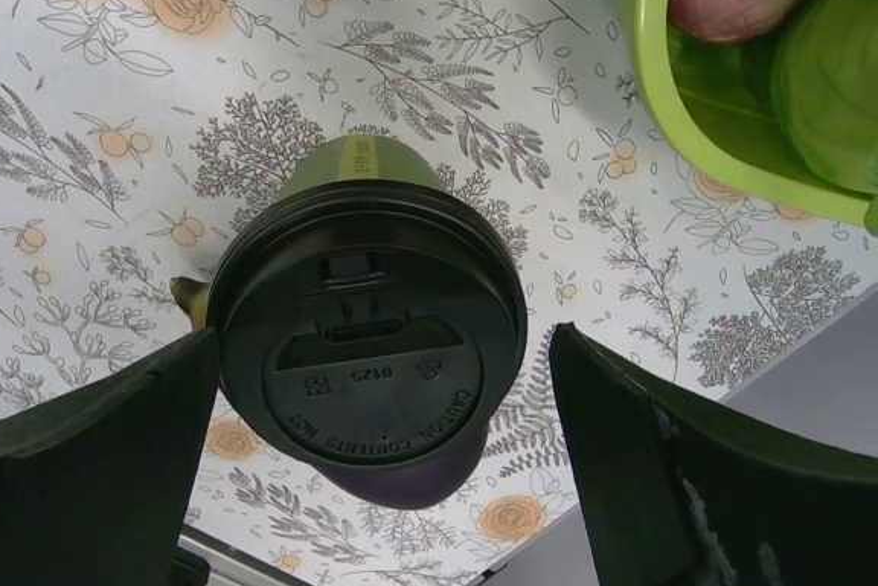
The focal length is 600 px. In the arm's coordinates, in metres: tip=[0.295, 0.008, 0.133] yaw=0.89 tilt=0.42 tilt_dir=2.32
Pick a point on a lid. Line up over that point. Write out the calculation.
Lid: pixel (368, 307)
Spot straight below the gripper: (385, 341)
Offset right in the picture ≈ -0.005 m
Offset up in the picture ≈ 0.010 m
Picture right, in the arm's axes = (cos(yaw), sin(yaw)) = (cos(0.89), sin(0.89)) = (0.629, 0.777)
Picture up, in the arm's axes = (-sin(yaw), cos(yaw)) = (-0.777, 0.629)
Move = offset right × picture right + offset up × picture up = -0.005 × (0.629, 0.777) + 0.010 × (-0.777, 0.629) = (-0.011, 0.002) m
New position = tip + move = (0.295, 0.008) + (-0.011, 0.002) = (0.284, 0.010) m
Distance to move = √((-0.011)² + 0.002²) = 0.011 m
Lined up before the move (within 0.02 m)? 0.011 < 0.02, so yes
